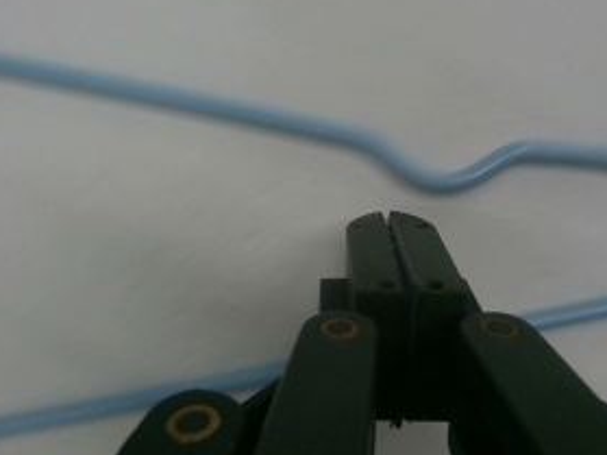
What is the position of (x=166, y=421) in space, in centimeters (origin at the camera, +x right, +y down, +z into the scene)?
(-1.6, 2.2, 5.5)

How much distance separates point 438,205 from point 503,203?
19mm

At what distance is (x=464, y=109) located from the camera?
5.29 inches

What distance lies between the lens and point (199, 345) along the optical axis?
0.452 ft

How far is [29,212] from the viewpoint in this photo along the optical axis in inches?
5.67

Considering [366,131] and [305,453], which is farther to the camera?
[366,131]

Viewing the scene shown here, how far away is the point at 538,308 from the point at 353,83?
8.4 centimetres

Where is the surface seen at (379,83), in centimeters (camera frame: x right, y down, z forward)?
(2.2, -4.2, 13.7)

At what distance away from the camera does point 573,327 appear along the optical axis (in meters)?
0.129

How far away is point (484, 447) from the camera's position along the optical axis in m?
0.061

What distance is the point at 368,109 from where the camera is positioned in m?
0.137

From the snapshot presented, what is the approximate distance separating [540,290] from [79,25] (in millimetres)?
156

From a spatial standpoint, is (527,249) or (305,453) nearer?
(305,453)

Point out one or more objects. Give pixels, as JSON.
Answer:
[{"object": "hanger", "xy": [579, 157]}]

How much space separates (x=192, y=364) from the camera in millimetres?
137

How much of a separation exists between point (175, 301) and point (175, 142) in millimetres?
46

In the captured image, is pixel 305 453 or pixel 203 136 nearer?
pixel 305 453

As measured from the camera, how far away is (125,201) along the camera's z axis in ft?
0.465
